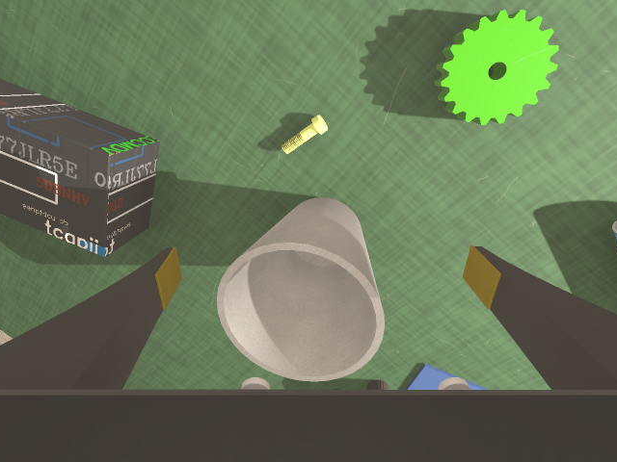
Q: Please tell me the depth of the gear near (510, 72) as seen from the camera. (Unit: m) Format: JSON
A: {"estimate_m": 0.141}
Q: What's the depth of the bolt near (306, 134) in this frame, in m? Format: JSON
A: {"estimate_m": 0.174}
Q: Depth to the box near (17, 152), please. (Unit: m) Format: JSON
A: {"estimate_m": 0.165}
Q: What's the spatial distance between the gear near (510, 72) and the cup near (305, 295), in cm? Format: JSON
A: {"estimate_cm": 14.0}
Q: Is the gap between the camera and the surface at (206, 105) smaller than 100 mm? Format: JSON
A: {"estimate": false}
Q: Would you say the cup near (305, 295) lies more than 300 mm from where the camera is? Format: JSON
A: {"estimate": false}
